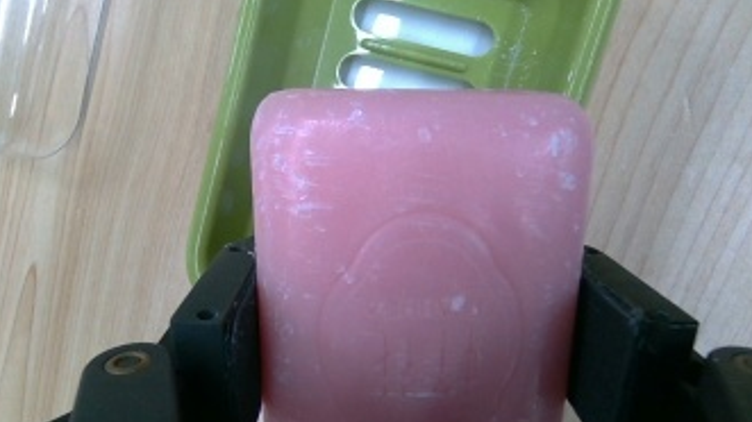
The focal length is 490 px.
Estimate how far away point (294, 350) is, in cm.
8.4
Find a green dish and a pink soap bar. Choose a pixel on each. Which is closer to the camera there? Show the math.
Green dish: pixel (319, 39), depth ~ 15.0 cm
Pink soap bar: pixel (421, 184), depth ~ 7.6 cm
Comparison: 7.6 < 15.0
Closer: pink soap bar
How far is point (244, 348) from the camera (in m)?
0.080
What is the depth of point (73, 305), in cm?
19.2
